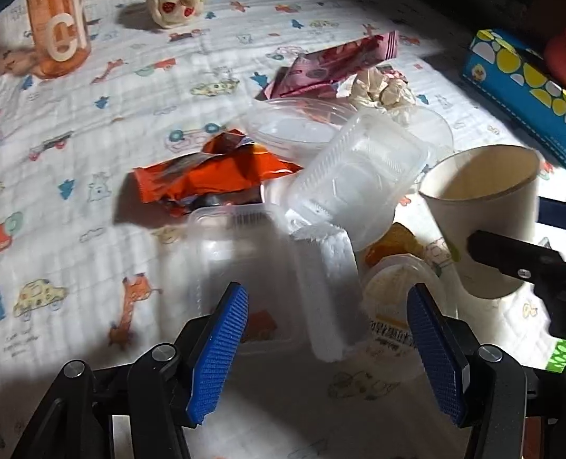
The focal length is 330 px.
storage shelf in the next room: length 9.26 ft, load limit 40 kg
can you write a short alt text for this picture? a gripper with blue and black fingers reaches toward a pile of plastic containers and wrappers on a patterned tablecloth.
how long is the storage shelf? 9.26 ft
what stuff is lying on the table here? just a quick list clear plastic containers, crumpled wrappers, a paper cup
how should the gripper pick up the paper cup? grip it gently around the sides so it doesn't get crushed.
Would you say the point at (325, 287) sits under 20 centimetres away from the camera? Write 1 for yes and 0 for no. 1
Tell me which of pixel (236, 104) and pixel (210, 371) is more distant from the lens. pixel (236, 104)
